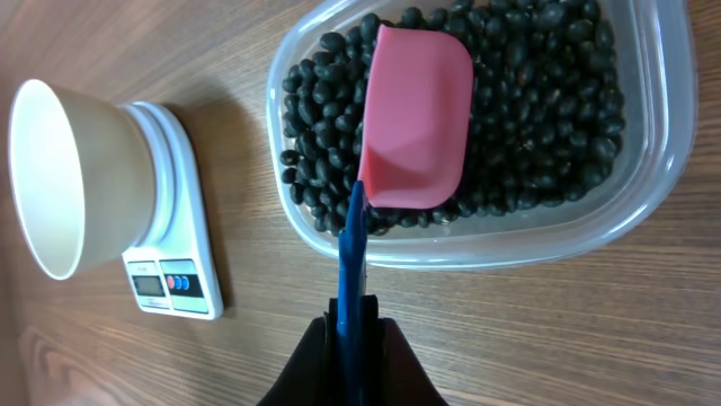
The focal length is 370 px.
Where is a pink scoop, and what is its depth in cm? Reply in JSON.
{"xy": [419, 96], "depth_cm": 13.2}
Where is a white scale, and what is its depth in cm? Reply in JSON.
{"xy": [169, 259], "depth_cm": 35.7}
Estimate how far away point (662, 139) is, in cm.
10.2
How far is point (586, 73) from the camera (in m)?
0.146
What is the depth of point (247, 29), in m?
0.292
